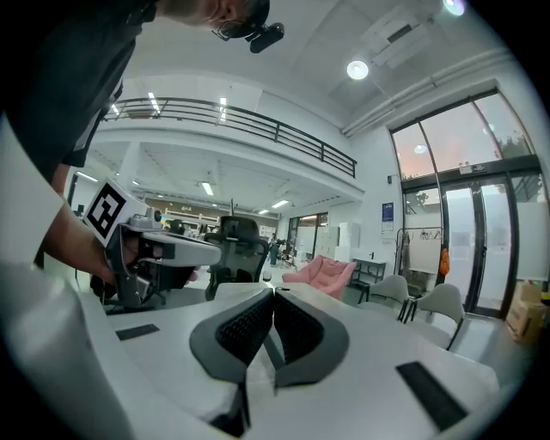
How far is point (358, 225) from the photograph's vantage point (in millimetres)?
3216

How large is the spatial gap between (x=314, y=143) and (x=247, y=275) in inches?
126.50

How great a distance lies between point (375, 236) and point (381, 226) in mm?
289

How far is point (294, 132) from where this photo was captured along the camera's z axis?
8.609 feet

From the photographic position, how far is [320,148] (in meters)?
2.780

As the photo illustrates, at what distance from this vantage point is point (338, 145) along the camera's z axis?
311.0cm

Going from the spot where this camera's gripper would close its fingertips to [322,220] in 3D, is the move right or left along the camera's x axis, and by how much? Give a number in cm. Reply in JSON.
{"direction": "right", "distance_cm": 160.2}

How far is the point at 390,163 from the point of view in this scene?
2.380 metres

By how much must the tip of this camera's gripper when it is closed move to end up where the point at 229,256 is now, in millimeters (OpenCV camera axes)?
(-365, 224, 877)

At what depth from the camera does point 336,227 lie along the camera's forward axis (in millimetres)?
3595

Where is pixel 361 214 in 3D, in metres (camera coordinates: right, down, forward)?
(2.365, -0.209, 3.172)

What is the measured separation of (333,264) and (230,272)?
1241 mm

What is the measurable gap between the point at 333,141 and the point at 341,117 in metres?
1.283

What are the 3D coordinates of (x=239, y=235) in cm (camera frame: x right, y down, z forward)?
(-27.2, 9.8, 94.6)

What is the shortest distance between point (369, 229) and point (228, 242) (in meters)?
3.436

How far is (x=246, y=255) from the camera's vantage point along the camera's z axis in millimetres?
1001

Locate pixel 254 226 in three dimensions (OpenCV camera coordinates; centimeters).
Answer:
(-16.2, 3.5, 100.2)

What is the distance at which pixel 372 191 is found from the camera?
113.19 inches

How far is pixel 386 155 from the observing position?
245.8 cm

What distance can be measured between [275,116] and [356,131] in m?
2.619

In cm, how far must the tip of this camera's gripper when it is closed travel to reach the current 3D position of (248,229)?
88.9

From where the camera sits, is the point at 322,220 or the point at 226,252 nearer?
the point at 226,252
